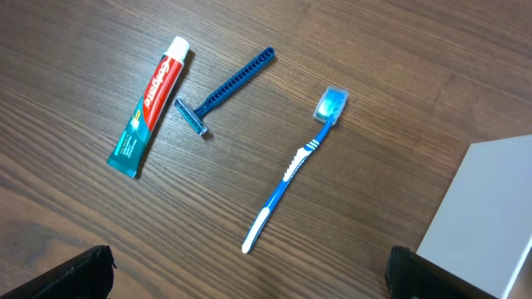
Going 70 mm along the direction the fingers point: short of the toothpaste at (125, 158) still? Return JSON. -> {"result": true}
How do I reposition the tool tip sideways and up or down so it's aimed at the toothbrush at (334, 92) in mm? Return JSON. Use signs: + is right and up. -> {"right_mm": 82, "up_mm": 7}
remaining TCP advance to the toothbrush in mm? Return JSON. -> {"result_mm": 210}
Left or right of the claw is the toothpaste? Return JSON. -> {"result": "left"}
